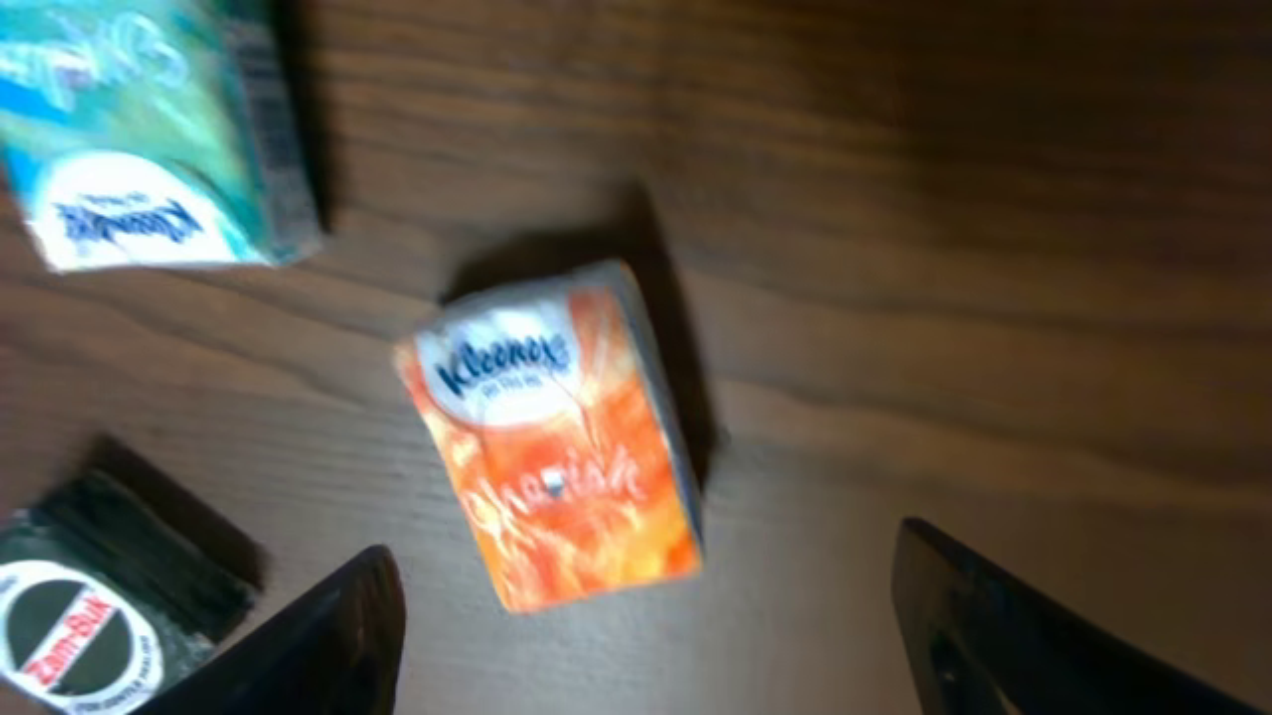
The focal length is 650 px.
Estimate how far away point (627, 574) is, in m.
0.151
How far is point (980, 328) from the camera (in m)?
0.154
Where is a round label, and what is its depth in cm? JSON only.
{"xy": [122, 215], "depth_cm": 13.1}
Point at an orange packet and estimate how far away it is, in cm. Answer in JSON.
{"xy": [531, 368], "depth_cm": 13.7}
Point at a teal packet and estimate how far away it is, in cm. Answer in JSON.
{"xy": [148, 126], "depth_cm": 12.4}
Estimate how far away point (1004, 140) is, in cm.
14.0
